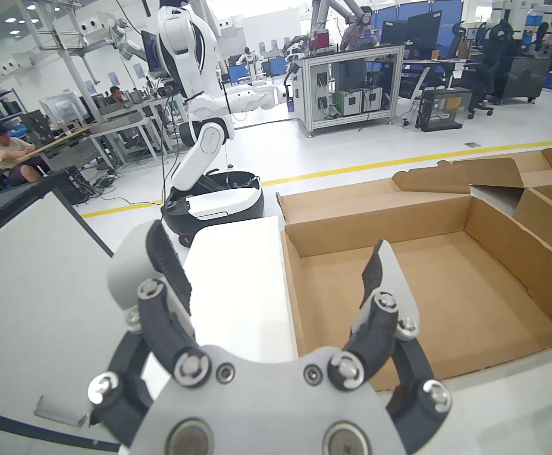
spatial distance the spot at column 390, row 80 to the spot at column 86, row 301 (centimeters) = 372
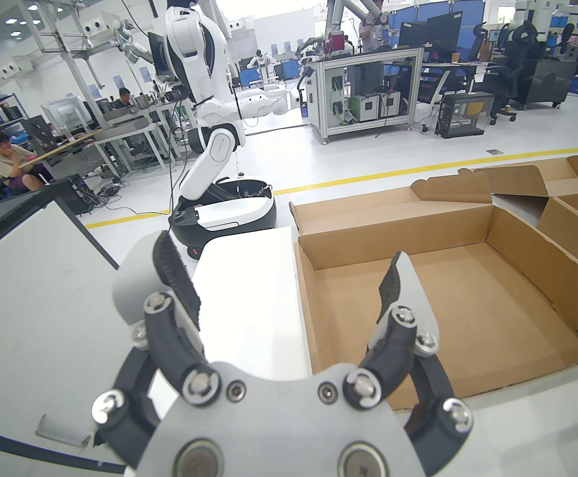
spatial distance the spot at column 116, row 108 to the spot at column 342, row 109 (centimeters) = 345
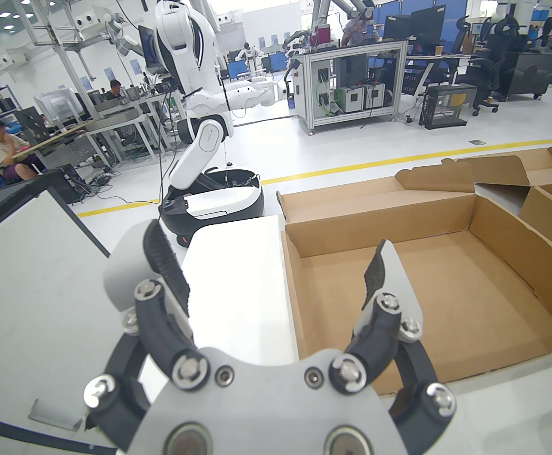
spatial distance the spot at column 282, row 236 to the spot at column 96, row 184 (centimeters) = 364
